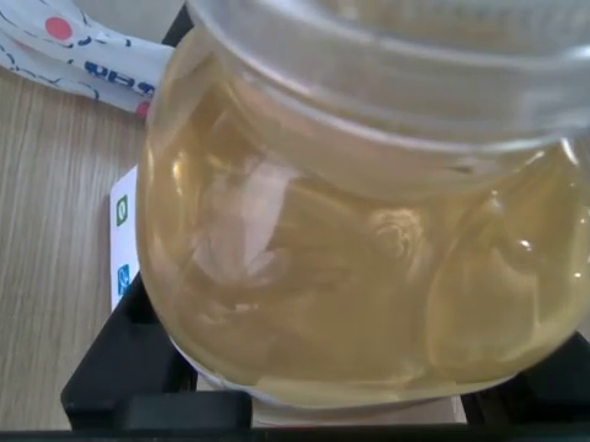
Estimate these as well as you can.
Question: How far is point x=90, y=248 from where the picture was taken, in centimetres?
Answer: Looks like 24.1 centimeters.

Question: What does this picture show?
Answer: A close-up of a clear, rounded container of pale amber liquid near black gripper parts, with a patterned white item and a white object with small green and blue marks on a wood-grain surface behind it.

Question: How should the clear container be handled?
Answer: Gently, and kept upright.

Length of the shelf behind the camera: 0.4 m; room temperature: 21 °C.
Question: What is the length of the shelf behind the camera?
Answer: The shelf behind the camera is 0.4 m long.

